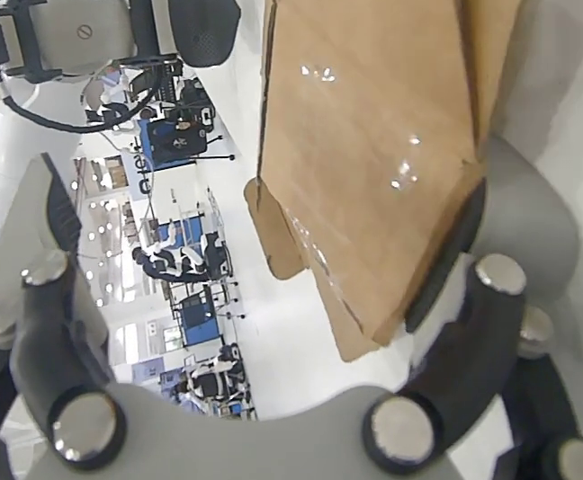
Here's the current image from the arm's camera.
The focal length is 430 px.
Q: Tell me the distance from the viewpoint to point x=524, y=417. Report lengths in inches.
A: 3.4 in
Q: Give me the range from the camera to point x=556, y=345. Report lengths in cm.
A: 9.7 cm
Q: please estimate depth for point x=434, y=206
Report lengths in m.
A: 0.086 m
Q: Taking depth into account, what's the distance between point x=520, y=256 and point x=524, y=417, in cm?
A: 2.7 cm
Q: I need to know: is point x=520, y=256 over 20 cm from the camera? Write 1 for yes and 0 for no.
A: 0
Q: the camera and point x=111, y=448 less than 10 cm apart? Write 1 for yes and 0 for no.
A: 1
